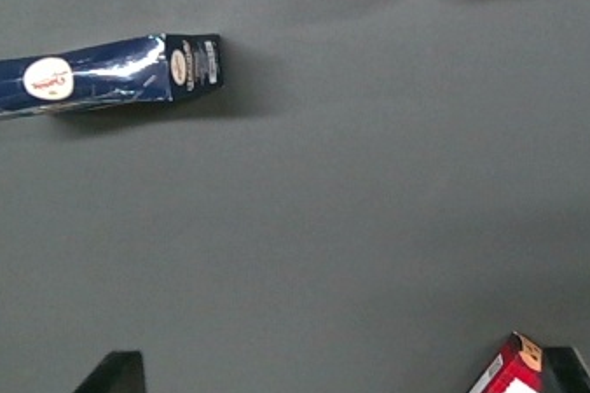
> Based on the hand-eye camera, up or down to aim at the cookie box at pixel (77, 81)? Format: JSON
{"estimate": "up"}
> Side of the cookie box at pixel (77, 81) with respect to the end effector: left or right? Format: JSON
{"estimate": "left"}
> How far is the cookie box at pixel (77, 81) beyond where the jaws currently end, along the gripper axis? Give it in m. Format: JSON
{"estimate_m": 0.272}
